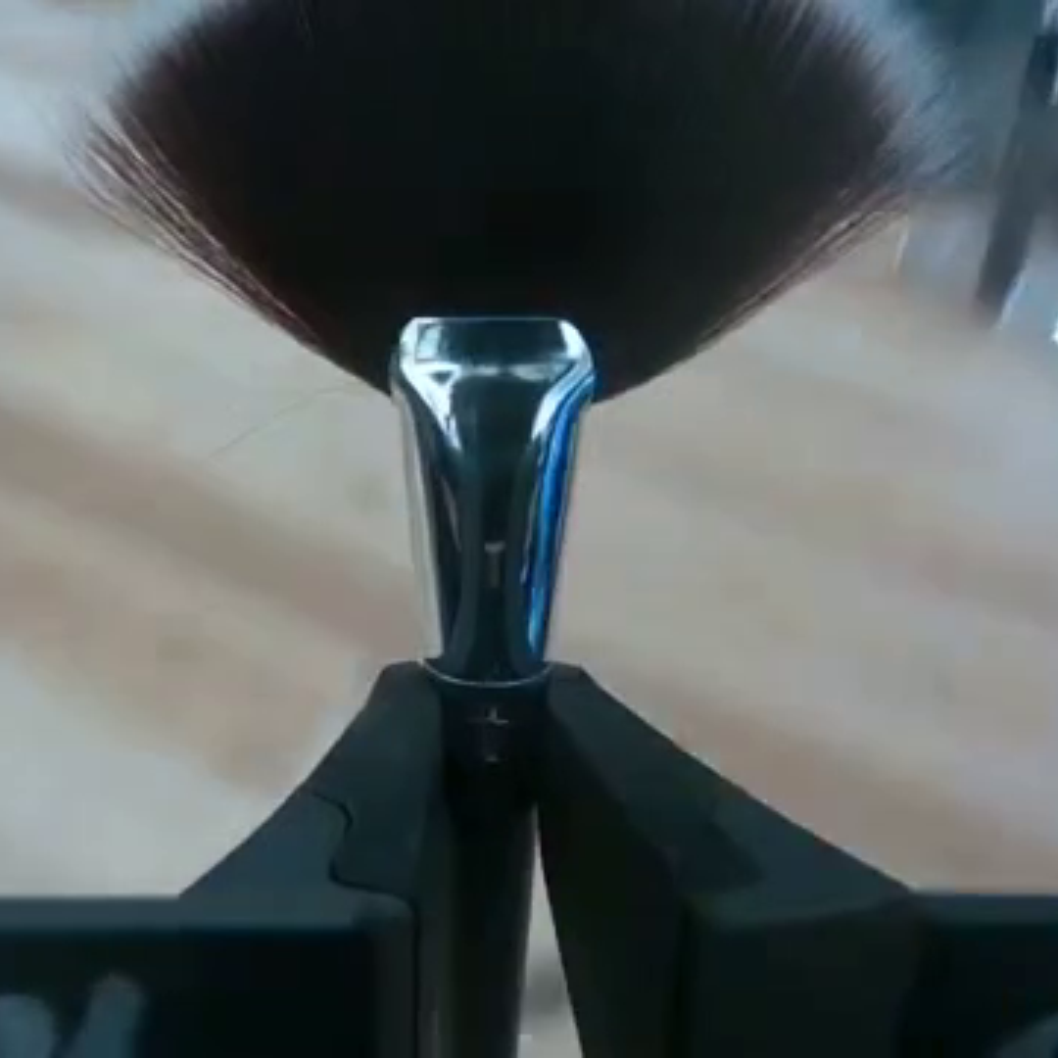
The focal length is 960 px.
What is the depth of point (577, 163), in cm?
8.9
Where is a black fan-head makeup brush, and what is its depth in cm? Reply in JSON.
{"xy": [504, 189], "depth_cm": 9.0}
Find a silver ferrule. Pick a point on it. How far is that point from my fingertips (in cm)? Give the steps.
Where the fingertips would meet: at (486, 697), depth: about 10.9 cm
Silver ferrule: at (492, 377), depth: about 8.7 cm
Ahead = object depth - fingertip depth = 8.7 - 10.9 = -2.2 cm
Right of the fingertips: about -0.2 cm
Down from the fingertips: about -3.3 cm
Straight-line distance = sqrt(ahead^2 + right^2 + down^2) = sqrt((-2.2)^2 + (-0.2)^2 + (-3.3)^2) = 4.0 cm
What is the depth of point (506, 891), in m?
0.094
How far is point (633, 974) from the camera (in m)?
0.068
